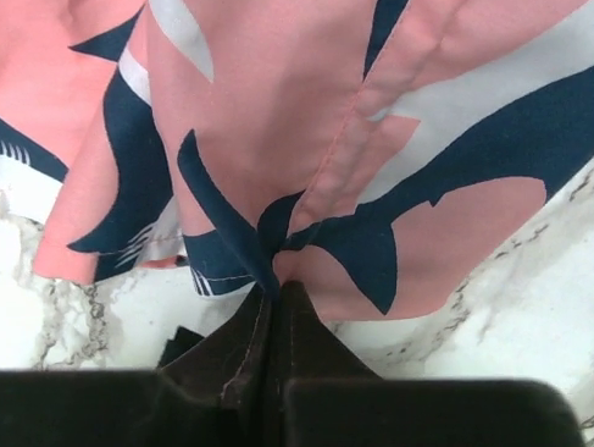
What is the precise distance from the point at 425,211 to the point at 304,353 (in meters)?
0.058

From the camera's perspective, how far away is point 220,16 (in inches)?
3.66

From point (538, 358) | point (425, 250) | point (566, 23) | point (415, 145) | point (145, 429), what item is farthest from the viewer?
point (538, 358)

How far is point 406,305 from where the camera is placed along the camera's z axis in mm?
151

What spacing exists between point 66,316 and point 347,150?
158mm

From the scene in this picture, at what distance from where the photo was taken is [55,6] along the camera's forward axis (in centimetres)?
14.1

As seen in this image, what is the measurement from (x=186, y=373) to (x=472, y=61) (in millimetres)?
81

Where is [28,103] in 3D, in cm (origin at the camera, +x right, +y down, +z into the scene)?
(-8.7, -3.9, 15.5)

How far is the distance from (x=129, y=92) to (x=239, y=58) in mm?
37

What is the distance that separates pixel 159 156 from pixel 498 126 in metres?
0.086

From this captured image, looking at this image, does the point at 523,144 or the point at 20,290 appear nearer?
the point at 523,144

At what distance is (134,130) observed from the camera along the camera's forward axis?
4.87 inches

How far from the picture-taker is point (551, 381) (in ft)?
0.580

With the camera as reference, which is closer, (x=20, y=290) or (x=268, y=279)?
(x=268, y=279)

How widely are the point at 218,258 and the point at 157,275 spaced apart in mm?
68

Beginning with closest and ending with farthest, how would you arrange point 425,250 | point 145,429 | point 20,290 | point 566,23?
point 145,429 → point 566,23 → point 425,250 → point 20,290

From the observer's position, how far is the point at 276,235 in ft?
0.432

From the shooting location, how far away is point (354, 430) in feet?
0.104

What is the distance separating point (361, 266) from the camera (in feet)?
0.471

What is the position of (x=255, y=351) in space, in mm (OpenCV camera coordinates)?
(-8, 24, 89)

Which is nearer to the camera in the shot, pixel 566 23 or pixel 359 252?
pixel 566 23

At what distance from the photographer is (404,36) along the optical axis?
9.6cm

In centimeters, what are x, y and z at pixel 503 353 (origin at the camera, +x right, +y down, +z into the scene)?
(7.7, 4.8, 17.5)
